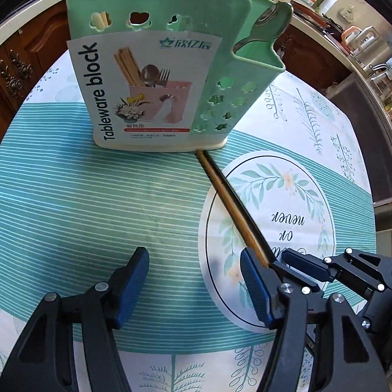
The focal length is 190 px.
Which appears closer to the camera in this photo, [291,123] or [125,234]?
[125,234]

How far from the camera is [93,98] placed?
3.25 inches

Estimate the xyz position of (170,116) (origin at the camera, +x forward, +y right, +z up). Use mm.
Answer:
(114, -17, 53)

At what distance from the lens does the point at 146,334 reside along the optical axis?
0.12m

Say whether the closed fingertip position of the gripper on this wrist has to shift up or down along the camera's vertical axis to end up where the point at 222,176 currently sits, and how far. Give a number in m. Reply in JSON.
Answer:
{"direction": "up", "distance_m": 0.059}

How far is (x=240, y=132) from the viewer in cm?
19.8

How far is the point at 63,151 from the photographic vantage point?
13.7 cm

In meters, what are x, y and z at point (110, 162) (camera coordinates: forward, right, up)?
(0.147, -0.074, 0.030)

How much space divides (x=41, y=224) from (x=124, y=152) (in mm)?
99

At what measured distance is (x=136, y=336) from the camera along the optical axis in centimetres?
11.2

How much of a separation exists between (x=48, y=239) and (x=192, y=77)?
0.16 metres

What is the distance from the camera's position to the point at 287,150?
21.5 centimetres

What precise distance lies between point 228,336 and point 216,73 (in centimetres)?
20.1

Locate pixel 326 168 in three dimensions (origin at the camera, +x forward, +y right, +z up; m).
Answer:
(0.238, 0.207, 0.046)

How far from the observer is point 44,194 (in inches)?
4.80

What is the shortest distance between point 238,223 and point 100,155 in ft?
0.45

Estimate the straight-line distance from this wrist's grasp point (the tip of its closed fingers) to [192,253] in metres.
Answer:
0.02

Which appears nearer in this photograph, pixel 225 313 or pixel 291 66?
pixel 225 313

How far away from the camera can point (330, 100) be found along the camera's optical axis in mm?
643

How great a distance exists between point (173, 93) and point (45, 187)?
0.437 ft

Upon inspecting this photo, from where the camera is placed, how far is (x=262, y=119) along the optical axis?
21.8 centimetres

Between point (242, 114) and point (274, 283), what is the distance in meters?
0.12

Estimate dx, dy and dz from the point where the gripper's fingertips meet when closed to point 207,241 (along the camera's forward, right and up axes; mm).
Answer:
(24, 13, 2)

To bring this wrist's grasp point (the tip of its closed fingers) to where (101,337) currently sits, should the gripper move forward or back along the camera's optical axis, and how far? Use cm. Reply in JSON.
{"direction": "back", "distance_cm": 9.0}

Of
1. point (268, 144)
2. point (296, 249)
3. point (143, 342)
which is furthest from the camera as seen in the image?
point (268, 144)

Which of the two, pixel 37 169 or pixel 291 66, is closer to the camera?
pixel 37 169

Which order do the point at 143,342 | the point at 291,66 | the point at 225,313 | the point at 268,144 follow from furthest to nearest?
the point at 291,66
the point at 268,144
the point at 225,313
the point at 143,342
